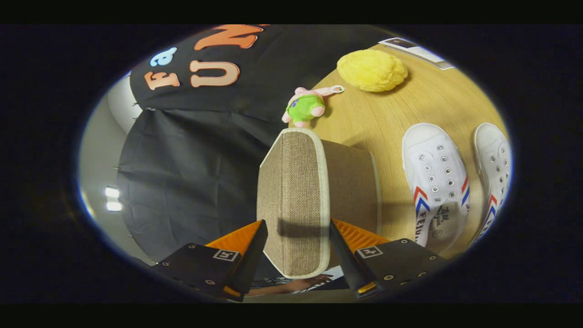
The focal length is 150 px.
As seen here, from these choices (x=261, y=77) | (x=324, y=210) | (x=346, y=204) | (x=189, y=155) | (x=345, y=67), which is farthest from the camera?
(x=189, y=155)

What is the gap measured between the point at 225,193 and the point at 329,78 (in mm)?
871

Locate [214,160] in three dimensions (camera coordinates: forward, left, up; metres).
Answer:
(0.832, 0.504, 0.067)

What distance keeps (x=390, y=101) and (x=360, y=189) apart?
215mm

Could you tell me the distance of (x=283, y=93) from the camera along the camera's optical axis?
69.1 cm

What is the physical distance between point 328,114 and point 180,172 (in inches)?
34.78

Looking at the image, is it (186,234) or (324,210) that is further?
(186,234)

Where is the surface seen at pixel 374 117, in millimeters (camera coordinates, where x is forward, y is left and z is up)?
(272, -169, 130)

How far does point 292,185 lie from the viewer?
152mm

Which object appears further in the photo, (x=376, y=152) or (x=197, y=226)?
(x=197, y=226)

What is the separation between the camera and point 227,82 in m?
0.575

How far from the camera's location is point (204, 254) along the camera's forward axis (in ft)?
0.212

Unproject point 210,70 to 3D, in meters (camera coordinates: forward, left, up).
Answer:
(0.463, 0.404, 0.540)

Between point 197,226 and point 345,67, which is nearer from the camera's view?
point 345,67

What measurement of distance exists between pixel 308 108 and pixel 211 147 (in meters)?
0.707

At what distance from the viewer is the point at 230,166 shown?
87.6 centimetres

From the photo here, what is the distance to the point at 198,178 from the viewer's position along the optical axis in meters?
0.769

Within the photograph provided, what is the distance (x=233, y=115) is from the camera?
87.9cm

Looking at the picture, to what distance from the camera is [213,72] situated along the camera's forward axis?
1.570ft

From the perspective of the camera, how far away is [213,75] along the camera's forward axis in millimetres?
505

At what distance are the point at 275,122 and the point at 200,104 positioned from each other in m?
0.551

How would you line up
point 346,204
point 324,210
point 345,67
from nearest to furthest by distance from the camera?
point 324,210 < point 346,204 < point 345,67

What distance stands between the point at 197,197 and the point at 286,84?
0.870 m
